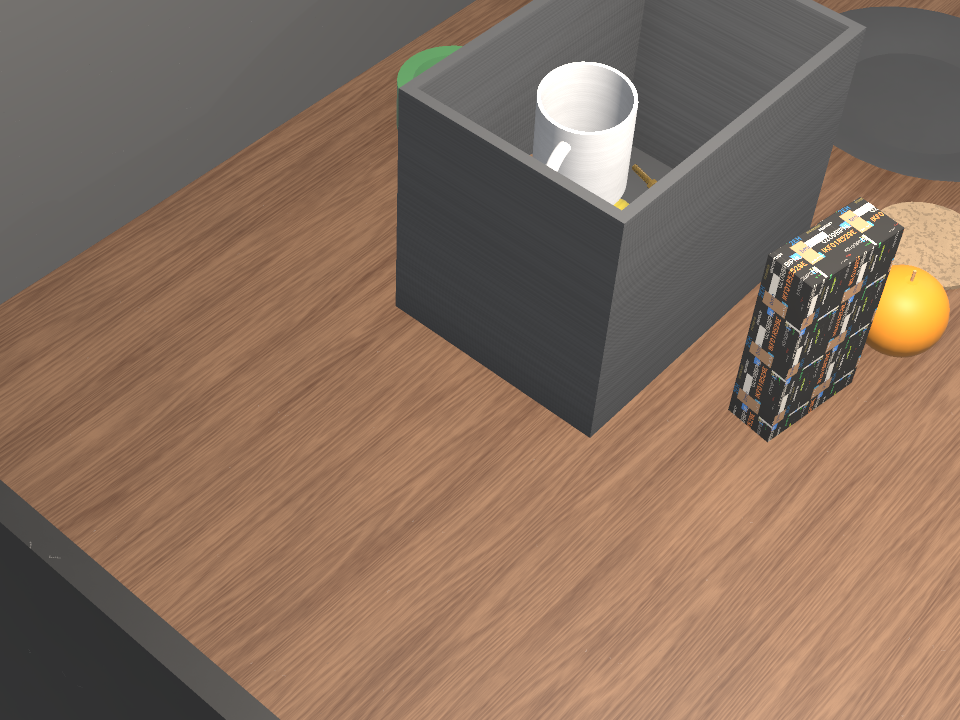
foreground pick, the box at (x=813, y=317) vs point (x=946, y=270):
box at (x=813, y=317)
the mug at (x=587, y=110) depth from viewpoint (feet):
3.9
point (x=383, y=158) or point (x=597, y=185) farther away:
point (x=383, y=158)
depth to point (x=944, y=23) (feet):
5.0
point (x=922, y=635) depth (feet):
3.5
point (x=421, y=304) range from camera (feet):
4.1
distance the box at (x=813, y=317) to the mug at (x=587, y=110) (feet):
0.8
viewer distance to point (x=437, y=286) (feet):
4.0
